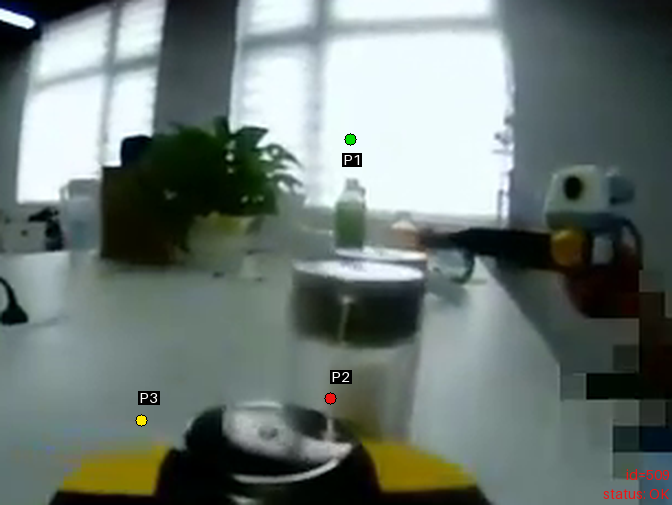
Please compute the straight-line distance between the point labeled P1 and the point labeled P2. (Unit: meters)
2.62 m
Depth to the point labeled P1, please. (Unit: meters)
2.69 m
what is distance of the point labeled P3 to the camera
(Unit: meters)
0.28 m
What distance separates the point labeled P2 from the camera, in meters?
0.17 m
